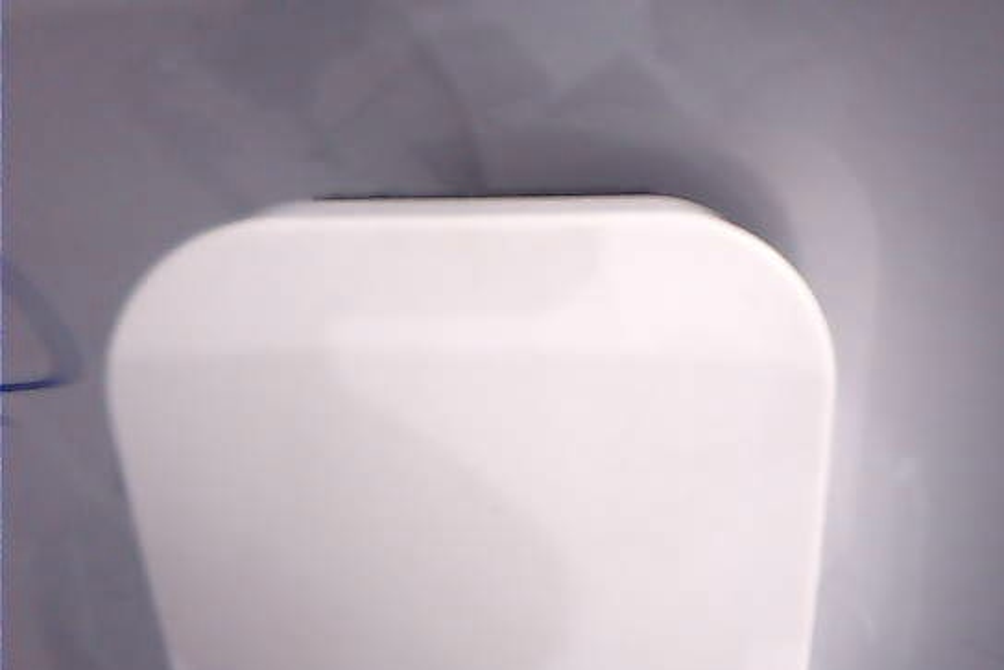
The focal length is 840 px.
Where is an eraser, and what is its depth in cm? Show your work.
Pixel: (482, 554)
Endpoints: (139, 541), (820, 541)
Size in pixels = 820 − 139 = 681 px
Physical size ≈ 6.2 cm
Distance from the camera = focal length × physical size / size in pixels = 840 × 6.2 / 681 = 7.6 cm
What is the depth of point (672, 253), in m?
0.07
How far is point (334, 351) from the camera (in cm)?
7.0
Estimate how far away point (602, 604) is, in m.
0.08
